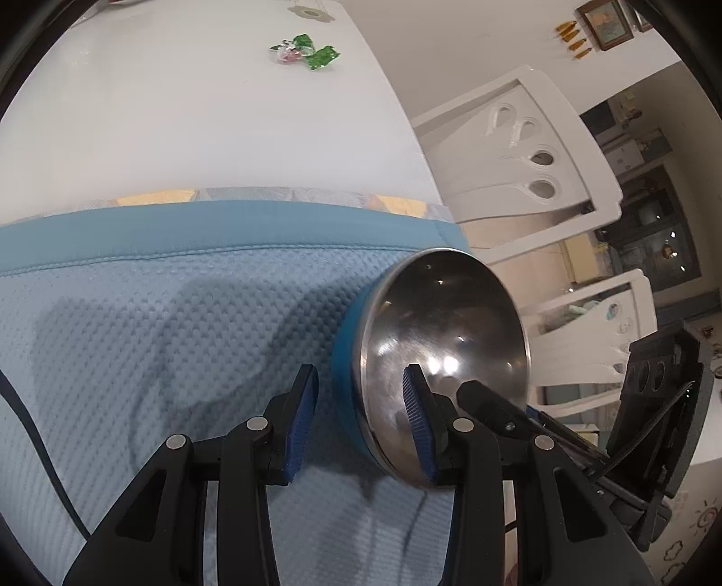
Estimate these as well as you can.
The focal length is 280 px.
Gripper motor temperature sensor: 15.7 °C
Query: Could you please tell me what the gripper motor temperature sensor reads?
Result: It reads 15.7 °C.
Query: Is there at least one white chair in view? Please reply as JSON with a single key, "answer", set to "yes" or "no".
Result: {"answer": "yes"}
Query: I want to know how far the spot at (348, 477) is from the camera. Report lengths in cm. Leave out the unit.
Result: 14.2
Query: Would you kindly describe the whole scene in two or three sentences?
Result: In a home-like room, a black gripper has one finger inside a shiny metal bowl with a blue outside, over a light blue textured mat. Beyond the mat is a white surface with a small green and pink crumpled wrapper on it. White chairs stand to the right, with framed items on the wall behind them.
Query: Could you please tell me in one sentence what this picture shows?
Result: A black two-fingered gripper is reaching towards a metal-lined bowl with a blue outside, which is tipped over at an angle above a light blue textured mat.
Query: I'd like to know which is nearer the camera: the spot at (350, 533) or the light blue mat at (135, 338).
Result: light blue mat at (135, 338)
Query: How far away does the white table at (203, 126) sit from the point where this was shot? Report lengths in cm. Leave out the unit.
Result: 15.5
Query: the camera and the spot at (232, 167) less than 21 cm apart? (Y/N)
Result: Y
